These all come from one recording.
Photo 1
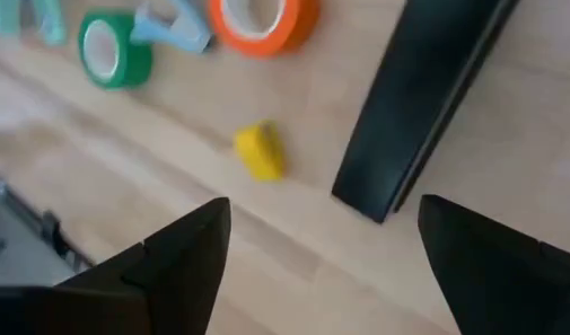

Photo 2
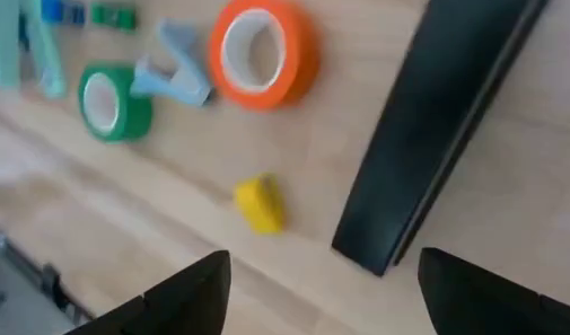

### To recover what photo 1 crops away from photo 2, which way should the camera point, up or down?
Up.

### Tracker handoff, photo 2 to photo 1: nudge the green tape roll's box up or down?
Up.

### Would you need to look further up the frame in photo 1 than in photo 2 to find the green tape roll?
Yes.

